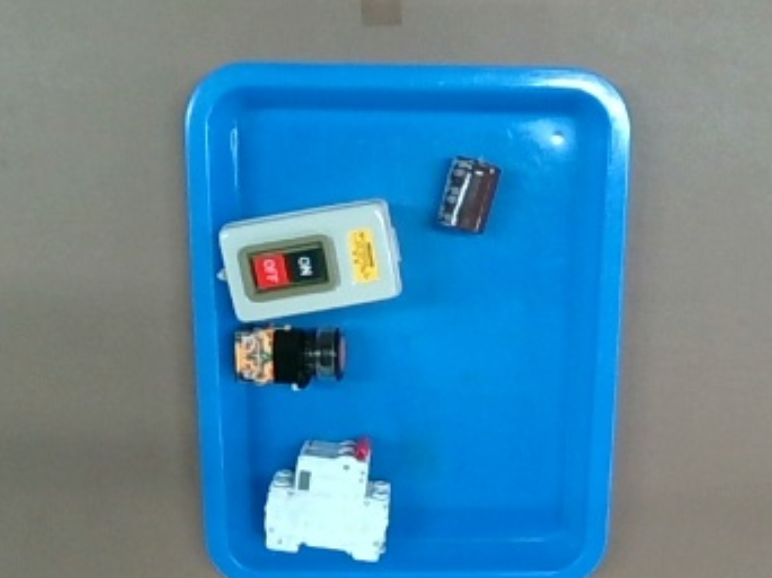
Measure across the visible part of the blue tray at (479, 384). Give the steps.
Physical size: about 26.3 cm
Opposite edges: (195, 327), (619, 327)
Size in pixels = 619 - 195 = 424 px
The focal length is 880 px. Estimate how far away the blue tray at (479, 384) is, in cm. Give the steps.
Distance from the camera = focal length * physical size / size in pixels = 880 * 26.3 / 424 = 54.6 cm
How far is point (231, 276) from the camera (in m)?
0.508
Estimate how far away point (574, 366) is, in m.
0.575
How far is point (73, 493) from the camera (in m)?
0.591
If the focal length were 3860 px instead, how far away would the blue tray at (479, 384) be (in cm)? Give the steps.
Distance from the camera = focal length * physical size / size in pixels = 3860 * 26.3 / 424 = 239.4 cm
